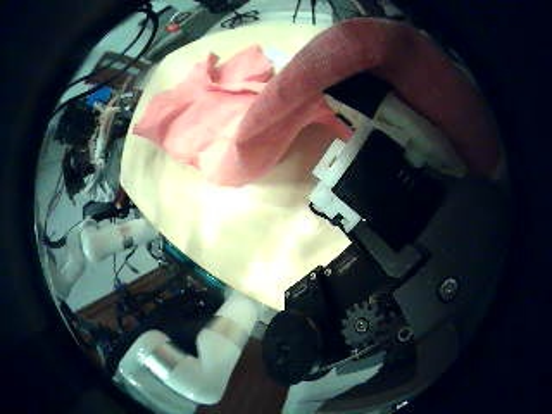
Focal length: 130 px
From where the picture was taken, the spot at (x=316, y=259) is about 9.1 in away.
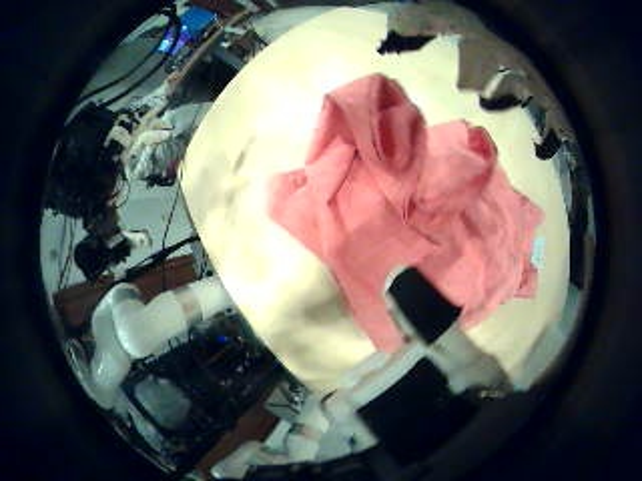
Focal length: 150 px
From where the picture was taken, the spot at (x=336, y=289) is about 8.3 in away.
